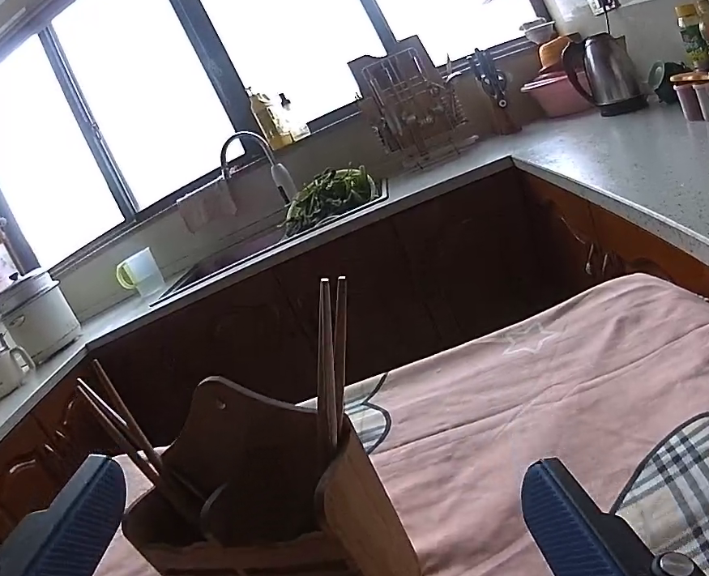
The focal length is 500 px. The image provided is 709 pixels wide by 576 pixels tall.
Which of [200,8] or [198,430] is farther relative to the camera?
[200,8]

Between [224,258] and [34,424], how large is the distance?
2.907 ft

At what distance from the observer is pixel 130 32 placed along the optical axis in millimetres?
1858

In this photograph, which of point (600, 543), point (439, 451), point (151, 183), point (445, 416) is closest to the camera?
point (600, 543)

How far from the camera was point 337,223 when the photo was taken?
1.34 meters

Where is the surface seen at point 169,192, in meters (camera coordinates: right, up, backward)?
(-0.815, 0.435, -2.093)

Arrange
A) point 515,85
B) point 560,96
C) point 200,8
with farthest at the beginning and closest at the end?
point 200,8, point 515,85, point 560,96

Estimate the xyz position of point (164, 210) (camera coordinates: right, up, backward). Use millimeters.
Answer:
(-782, 330, -1948)

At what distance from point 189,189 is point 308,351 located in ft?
3.34

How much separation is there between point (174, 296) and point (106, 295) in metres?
0.80

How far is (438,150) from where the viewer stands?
1605 mm

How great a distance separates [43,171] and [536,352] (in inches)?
95.17

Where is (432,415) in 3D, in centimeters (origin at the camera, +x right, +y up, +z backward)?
(7.7, -12.3, -47.3)

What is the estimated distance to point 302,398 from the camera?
1.51 m

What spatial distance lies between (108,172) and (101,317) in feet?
2.25

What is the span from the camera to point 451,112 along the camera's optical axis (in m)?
1.56

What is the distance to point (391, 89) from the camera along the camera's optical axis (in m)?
1.54

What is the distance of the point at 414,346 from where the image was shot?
56.30 inches

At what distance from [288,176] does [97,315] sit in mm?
1091

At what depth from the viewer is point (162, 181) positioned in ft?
6.84

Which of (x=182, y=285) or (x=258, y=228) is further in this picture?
(x=258, y=228)

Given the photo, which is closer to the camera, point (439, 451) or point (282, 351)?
point (439, 451)

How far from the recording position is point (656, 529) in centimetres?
24.3
